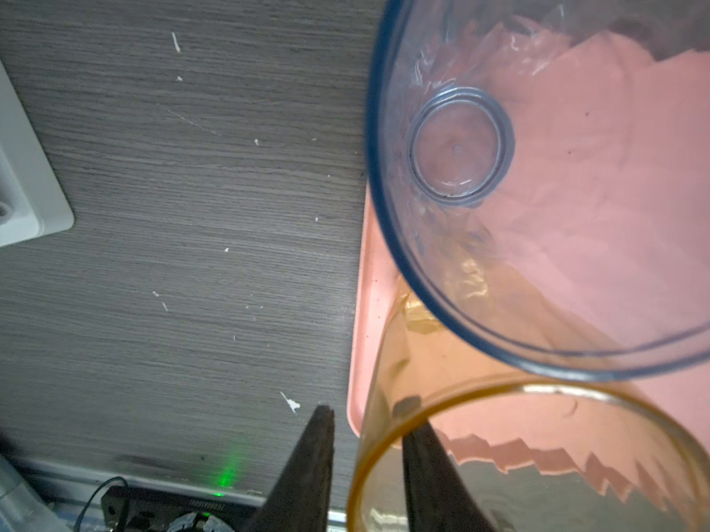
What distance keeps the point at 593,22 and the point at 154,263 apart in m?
0.307

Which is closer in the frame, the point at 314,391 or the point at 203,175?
the point at 203,175

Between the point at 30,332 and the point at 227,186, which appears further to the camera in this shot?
the point at 30,332

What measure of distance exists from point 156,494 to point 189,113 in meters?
0.323

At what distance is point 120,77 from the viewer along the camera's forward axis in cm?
18.5

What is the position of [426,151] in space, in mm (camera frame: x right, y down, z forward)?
(44, -65, 177)

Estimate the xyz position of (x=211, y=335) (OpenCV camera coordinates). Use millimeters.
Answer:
(-111, 50, 237)

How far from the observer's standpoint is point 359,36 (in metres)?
0.163

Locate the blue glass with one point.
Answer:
(459, 147)

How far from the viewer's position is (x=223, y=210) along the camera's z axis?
0.671ft

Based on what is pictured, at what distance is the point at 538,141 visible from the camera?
168 mm

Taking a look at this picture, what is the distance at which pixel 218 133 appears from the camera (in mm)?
189

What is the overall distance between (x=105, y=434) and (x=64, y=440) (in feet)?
0.145

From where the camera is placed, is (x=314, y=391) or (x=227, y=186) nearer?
(x=227, y=186)

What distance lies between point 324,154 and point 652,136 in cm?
19.1

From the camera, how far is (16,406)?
0.283 m

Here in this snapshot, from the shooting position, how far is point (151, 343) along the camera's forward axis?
0.807ft

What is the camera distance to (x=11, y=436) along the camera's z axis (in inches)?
11.60
